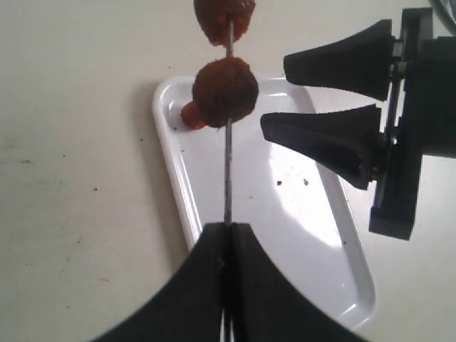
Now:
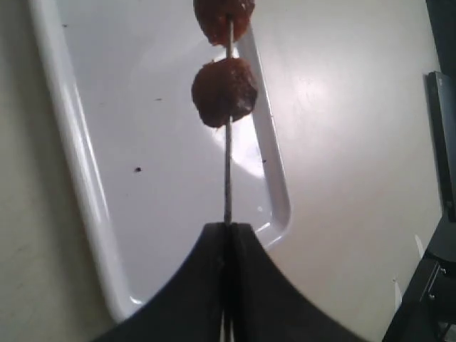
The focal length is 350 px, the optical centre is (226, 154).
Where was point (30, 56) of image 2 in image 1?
[165, 177]
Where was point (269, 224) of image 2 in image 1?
[355, 304]
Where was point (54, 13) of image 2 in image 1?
[179, 144]
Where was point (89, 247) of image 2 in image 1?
hidden
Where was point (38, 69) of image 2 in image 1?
[169, 185]
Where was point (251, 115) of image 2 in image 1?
[327, 202]
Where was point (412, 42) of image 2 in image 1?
out of view
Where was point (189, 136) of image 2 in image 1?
[277, 225]
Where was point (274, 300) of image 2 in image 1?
on the gripper
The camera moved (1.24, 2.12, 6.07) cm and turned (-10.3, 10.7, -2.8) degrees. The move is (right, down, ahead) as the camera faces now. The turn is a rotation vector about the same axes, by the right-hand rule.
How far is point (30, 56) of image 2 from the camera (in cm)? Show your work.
Same point in image 1: (165, 177)
Lens distortion: small
With the camera's turn undone = (165, 177) rotated by (10.3, -10.7, 2.8) degrees = (94, 108)
Parallax in x = 94 - 30 = 64 px
Pixels from centre = 94 - 226 = -132 px
Depth = (focal length × move right - pixels from centre × move ahead) / parallax = (350 × 1.24 - (-132) × 6.07) / 64 = (434 - (-801.24)) / 64 = 1235.24 / 64 = 19.3 cm
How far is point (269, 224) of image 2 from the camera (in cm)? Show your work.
Same point in image 1: (355, 304)
Lens distortion: small
With the camera's turn undone = (355, 304) rotated by (10.3, -10.7, 2.8) degrees = (274, 233)
Parallax in y = 233 - 224 = 9 px, too small to triangulate
Depth ≈ 33.4 cm
